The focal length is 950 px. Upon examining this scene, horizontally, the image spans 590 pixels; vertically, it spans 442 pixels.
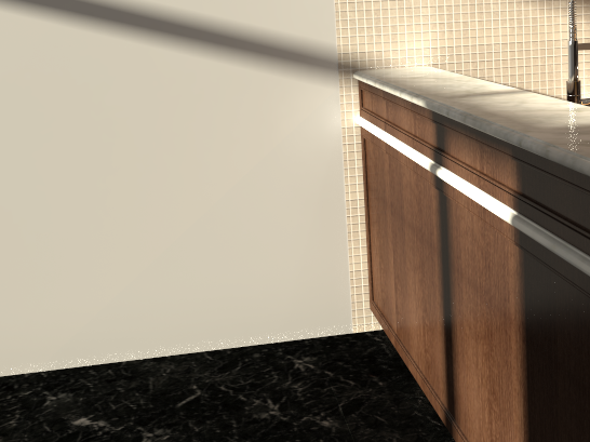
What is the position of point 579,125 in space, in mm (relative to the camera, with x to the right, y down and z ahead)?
(618, -205, 2023)

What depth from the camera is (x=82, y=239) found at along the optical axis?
12.5 ft

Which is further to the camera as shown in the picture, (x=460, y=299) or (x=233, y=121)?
(x=233, y=121)

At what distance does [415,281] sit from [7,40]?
1759mm

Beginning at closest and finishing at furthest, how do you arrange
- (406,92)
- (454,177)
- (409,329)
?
(454,177) < (406,92) < (409,329)

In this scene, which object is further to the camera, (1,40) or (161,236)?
(161,236)

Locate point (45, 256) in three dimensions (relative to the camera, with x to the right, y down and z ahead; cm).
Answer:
(-95, 13, 380)

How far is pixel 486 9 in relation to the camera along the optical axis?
150 inches

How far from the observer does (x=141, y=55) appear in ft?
12.1

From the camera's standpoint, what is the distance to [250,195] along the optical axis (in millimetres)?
3849

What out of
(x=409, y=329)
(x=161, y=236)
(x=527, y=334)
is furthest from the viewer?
(x=161, y=236)

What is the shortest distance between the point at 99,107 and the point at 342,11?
3.30 feet

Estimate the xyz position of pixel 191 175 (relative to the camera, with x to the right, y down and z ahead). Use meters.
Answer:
(-0.40, -0.18, 3.80)

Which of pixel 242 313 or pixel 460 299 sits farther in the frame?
pixel 242 313

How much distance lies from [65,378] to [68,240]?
526 millimetres

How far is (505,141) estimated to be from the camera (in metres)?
2.06

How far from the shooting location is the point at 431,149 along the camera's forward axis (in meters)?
2.75

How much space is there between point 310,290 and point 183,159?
75 cm

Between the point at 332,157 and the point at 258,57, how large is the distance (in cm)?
50

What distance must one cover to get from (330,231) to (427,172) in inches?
44.9

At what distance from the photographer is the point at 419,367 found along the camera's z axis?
323cm

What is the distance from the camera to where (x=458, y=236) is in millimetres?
2594

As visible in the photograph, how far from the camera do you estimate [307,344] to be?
395cm
